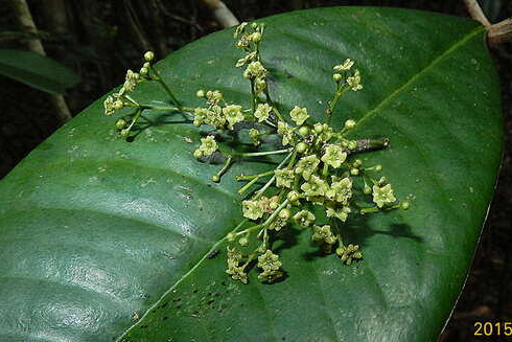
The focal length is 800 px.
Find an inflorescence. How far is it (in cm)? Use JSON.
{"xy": [296, 172], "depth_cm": 20.9}
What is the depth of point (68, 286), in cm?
20.5
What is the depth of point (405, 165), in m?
0.226
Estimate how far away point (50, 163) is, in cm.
22.7
